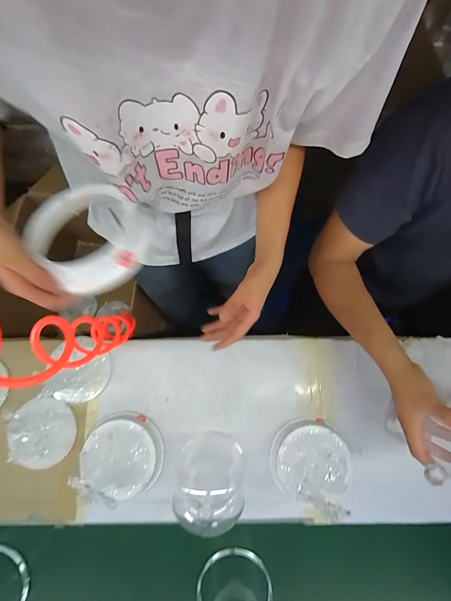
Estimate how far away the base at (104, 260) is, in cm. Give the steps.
Edges: (21, 238), (151, 238)
Actual span ~ 16.0 cm
Span in pixels = 151 - 21 = 130 px
Focal length ~ 290 px
Distance = focal length * actual span / span in pixels = 290 * 16.0 / 130 = 35.7 cm
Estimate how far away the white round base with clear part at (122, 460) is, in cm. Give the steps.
Edges: (114, 414), (114, 508)
Actual span ~ 17.2 cm
Span in pixels = 508 - 414 = 94 px
Distance = focal length * actual span / span in pixels = 290 * 17.2 / 94 = 53.1 cm
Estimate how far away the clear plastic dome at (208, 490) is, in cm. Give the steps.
Edges: (208, 430), (208, 537)
Actual span ~ 18.5 cm
Span in pixels = 537 - 430 = 107 px
Distance = focal length * actual span / span in pixels = 290 * 18.5 / 107 = 50.1 cm
